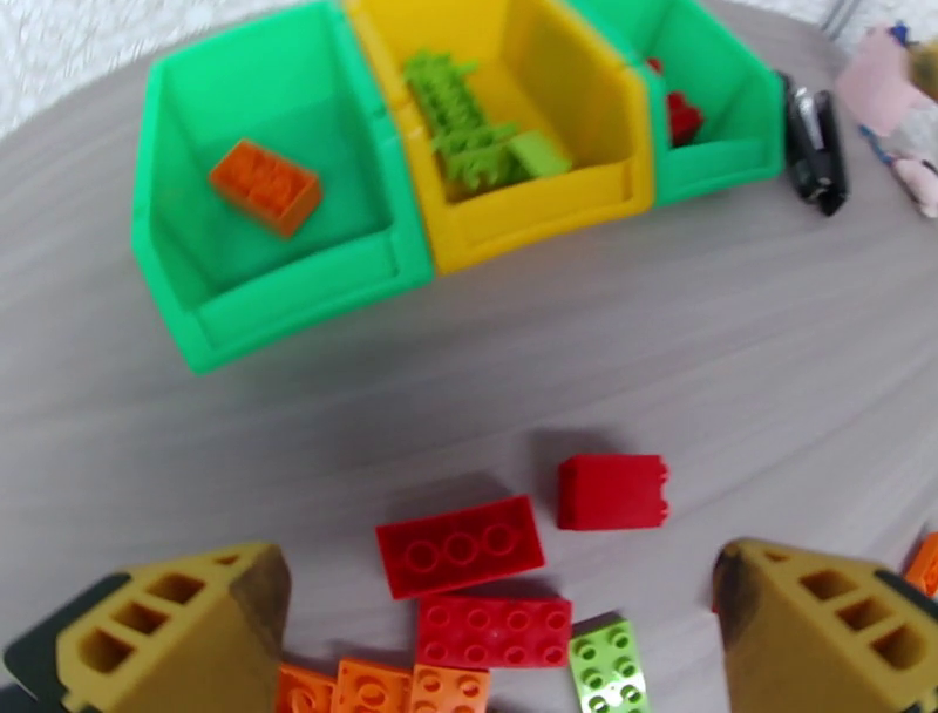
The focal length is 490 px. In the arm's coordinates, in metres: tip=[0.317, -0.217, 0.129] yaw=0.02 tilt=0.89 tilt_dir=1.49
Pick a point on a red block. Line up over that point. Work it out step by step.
Red block: at (487, 543)
Going straight down, the gripper lands at: (462, 558)
Error right in the image ≈ 0.009 m
Error up in the image ≈ 0.006 m
Image right, in the arm's axes = (cos(yaw), sin(yaw)) = (cos(0.02), sin(0.02)) = (1.000, 0.020)
Image up, in the arm's axes = (-sin(yaw), cos(yaw)) = (-0.020, 1.000)
Move = error right × image right + error up × image up = 0.009 × (1.000, 0.020) + 0.006 × (-0.020, 1.000) = (0.009, 0.006) m
New position = tip + move = (0.317, -0.217) + (0.009, 0.006) = (0.326, -0.211) m
Length of the move = √(0.009² + 0.006²) = 0.011 m
Lined up already (within 0.02 m)? 0.011 < 0.02, so yes
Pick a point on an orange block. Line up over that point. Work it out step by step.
Orange block: at (265, 184)
Going straight down, the gripper lands at: (462, 558)
Error right in the image ≈ -0.111 m
Error up in the image ≈ 0.176 m
Image right, in the arm's axes = (cos(yaw), sin(yaw)) = (cos(0.02), sin(0.02)) = (1.000, 0.020)
Image up, in the arm's axes = (-sin(yaw), cos(yaw)) = (-0.020, 1.000)
Move = error right × image right + error up × image up = -0.111 × (1.000, 0.020) + 0.176 × (-0.020, 1.000) = (-0.115, 0.174) m
New position = tip + move = (0.317, -0.217) + (-0.115, 0.174) = (0.202, -0.043) m
Length of the move = √((-0.115)² + 0.174²) = 0.209 m
Lined up already (within 0.02 m)? 0.209 ≥ 0.02, so no
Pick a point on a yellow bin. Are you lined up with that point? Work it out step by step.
Yellow bin: at (545, 77)
Going straight down, the gripper lands at: (462, 558)
Error right in the image ≈ 0.043 m
Error up in the image ≈ 0.263 m
Image right, in the arm's axes = (cos(yaw), sin(yaw)) = (cos(0.02), sin(0.02)) = (1.000, 0.020)
Image up, in the arm's axes = (-sin(yaw), cos(yaw)) = (-0.020, 1.000)
Move = error right × image right + error up × image up = 0.043 × (1.000, 0.020) + 0.263 × (-0.020, 1.000) = (0.038, 0.264) m
New position = tip + move = (0.317, -0.217) + (0.038, 0.264) = (0.355, 0.047) m
Length of the move = √(0.038² + 0.264²) = 0.267 m
Lined up (within 0.02 m)? 0.267 ≥ 0.02, so no
